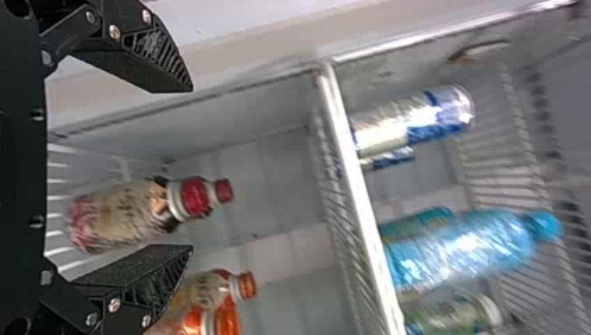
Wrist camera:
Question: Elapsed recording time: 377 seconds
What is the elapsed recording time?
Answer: 377 seconds

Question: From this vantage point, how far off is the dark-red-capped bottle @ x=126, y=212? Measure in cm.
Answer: 28.6 centimetres.

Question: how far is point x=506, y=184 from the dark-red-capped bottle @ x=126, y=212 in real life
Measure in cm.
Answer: 55.0 centimetres.

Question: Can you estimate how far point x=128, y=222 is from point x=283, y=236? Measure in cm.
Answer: 33.5 centimetres.

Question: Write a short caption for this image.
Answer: Gripper over bottled and canned drinks

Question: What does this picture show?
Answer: A black gripper reaches over a light-coloured compartment with a wire divider, holding bottles and cans on either side.

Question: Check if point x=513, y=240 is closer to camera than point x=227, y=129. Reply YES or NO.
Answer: YES.

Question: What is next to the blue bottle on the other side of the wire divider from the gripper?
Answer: A greenish bottle with a pale cap lies next to it.

